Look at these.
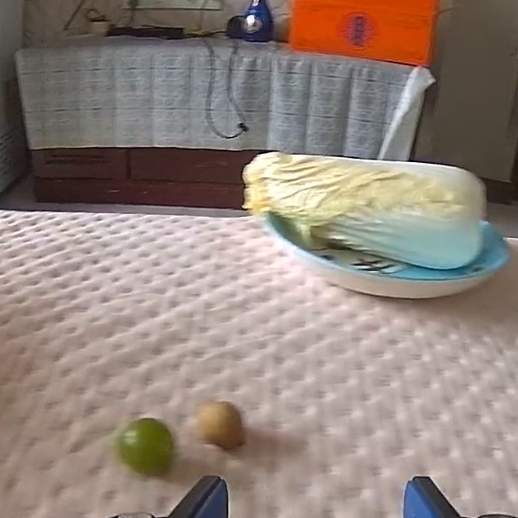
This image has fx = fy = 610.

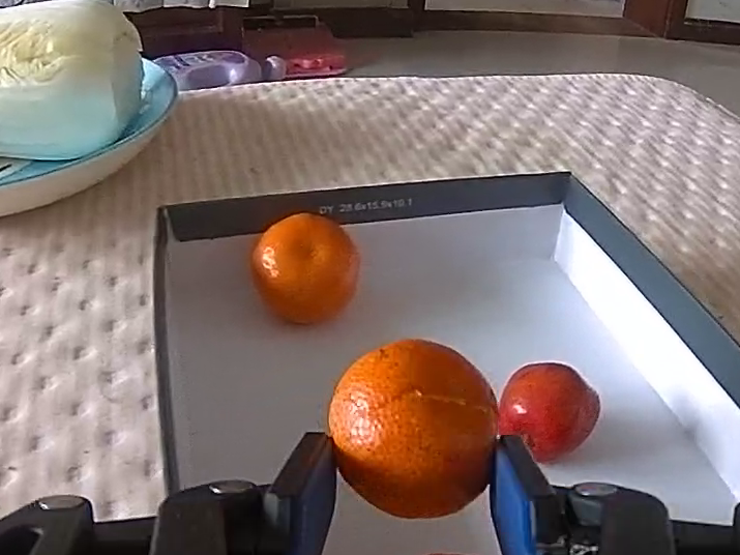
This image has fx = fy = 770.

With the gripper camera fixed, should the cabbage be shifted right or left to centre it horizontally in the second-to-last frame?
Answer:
left
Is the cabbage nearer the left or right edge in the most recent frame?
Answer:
left
